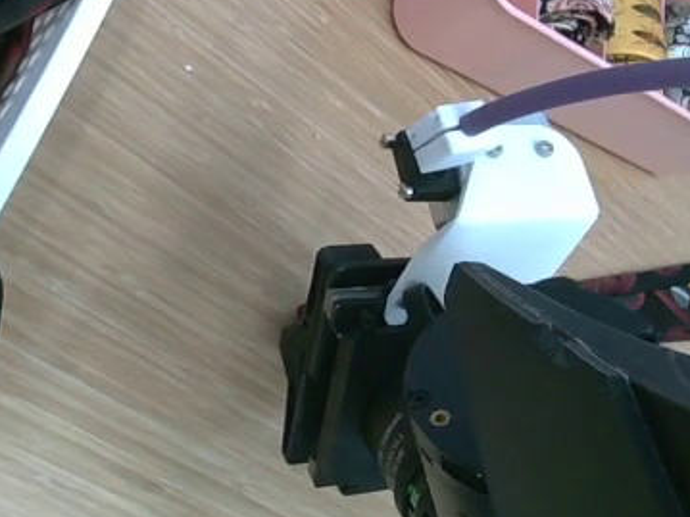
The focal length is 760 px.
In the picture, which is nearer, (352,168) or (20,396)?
(20,396)

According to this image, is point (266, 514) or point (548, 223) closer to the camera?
point (548, 223)

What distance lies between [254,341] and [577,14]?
0.855 ft

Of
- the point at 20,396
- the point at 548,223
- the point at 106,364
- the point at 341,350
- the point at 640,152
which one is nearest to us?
the point at 548,223

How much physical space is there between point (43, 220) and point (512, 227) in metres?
0.196

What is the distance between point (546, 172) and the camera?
0.245m

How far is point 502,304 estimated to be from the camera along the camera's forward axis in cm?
13.0

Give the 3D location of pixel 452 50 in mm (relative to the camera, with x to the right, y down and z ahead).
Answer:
(63, -123, 450)

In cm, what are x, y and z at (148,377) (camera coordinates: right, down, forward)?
(-8.9, 5.4, 33.8)

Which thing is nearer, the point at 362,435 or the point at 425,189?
the point at 425,189

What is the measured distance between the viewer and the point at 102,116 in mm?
335

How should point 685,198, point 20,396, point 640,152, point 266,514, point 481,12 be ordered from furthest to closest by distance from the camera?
point 685,198 → point 640,152 → point 481,12 → point 266,514 → point 20,396

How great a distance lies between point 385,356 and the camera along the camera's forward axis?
0.872 feet

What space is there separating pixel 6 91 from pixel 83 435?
0.152m

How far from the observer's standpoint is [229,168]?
0.375 m

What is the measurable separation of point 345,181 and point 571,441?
1.062ft

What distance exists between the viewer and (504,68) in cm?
45.9

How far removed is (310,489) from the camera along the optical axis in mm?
386

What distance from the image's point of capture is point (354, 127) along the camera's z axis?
1.402 feet

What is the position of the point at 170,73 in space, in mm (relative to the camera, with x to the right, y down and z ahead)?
(-86, -91, 360)

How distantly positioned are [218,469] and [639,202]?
1.258 feet

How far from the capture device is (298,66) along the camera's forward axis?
1.338 feet

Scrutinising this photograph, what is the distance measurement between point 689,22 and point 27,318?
0.445 metres
